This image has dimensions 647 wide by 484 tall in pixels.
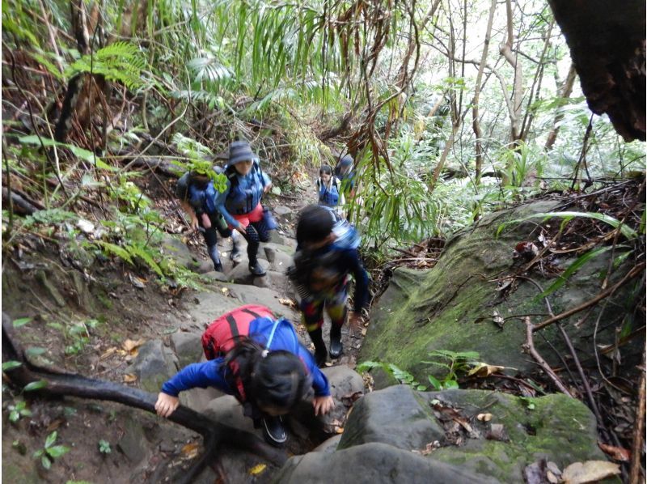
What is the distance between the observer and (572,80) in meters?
5.38

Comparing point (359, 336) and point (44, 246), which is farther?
point (359, 336)

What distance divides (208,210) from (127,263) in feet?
4.85

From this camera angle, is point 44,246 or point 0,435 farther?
point 44,246

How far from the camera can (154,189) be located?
19.6 ft

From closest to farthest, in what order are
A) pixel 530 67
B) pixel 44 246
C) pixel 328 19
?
pixel 328 19
pixel 44 246
pixel 530 67

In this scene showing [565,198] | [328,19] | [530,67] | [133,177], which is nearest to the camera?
[328,19]

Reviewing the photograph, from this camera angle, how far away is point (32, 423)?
189 cm

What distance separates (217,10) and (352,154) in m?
1.40

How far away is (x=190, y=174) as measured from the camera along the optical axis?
13.6 feet

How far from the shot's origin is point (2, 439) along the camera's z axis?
1.73 m

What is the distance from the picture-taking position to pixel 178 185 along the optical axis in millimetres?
4441

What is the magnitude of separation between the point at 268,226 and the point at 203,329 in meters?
1.70

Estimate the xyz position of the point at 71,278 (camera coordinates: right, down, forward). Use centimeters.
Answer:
(-172, 25, 262)

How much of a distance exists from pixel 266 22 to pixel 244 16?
0.13m

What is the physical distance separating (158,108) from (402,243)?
14.9ft

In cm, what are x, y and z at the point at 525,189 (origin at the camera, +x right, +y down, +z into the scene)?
(221, -57, 421)

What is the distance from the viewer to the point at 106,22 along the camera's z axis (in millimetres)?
3959

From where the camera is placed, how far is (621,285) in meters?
2.04

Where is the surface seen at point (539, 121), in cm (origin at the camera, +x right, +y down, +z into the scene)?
(426, -239, 760)

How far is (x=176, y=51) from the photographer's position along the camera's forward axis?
17.0 feet

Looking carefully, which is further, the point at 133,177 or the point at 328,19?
the point at 133,177

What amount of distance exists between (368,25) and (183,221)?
169 inches
